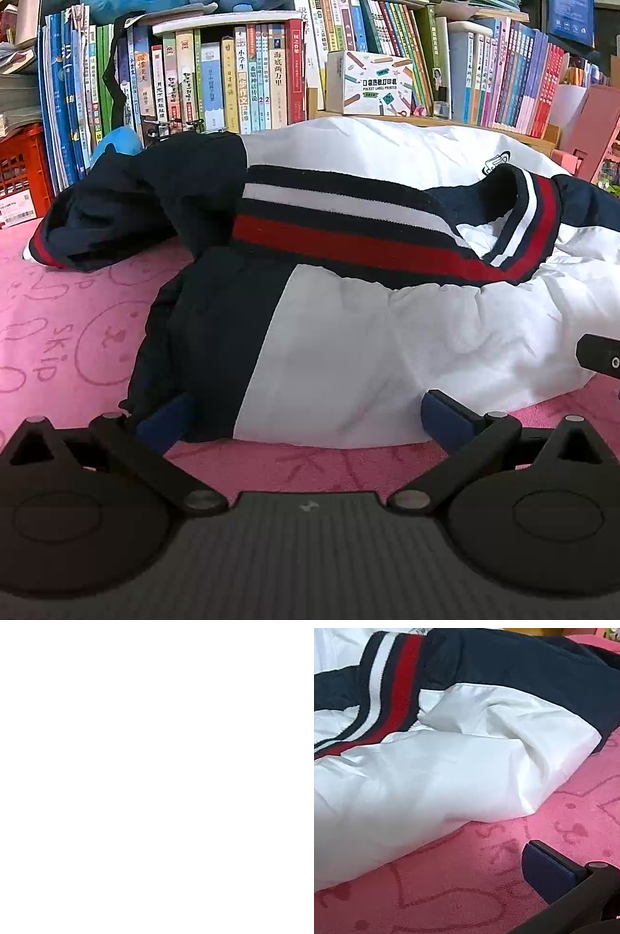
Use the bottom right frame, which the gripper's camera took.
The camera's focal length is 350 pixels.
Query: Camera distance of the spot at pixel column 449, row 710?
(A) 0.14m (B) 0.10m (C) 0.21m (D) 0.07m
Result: (C) 0.21m
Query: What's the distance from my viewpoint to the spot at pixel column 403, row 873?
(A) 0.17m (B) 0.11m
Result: (A) 0.17m
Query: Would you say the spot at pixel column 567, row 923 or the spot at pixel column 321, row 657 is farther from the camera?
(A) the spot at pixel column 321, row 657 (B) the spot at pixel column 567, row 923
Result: (A) the spot at pixel column 321, row 657
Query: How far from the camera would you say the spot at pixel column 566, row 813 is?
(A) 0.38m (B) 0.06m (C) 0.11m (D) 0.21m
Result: (D) 0.21m
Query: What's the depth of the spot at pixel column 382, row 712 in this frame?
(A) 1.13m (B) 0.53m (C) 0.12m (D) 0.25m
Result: (D) 0.25m
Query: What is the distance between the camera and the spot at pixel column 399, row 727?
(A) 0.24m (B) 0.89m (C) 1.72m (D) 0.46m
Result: (A) 0.24m
